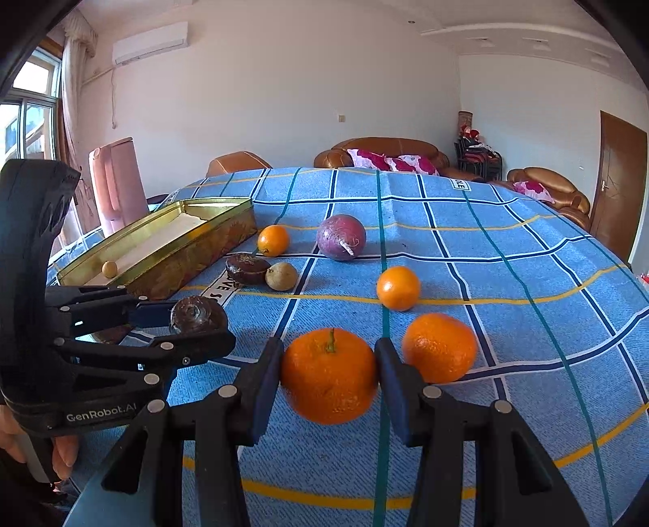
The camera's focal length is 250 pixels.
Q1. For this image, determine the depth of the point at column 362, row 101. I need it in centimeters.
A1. 246.9 centimeters

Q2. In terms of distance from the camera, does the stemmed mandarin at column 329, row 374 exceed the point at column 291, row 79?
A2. No

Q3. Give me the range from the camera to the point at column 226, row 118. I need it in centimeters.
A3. 193.8 centimeters

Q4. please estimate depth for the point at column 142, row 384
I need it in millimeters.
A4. 70 millimeters

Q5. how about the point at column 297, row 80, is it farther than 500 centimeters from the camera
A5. No

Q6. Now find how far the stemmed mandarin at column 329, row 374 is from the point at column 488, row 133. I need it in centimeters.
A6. 455.4 centimeters

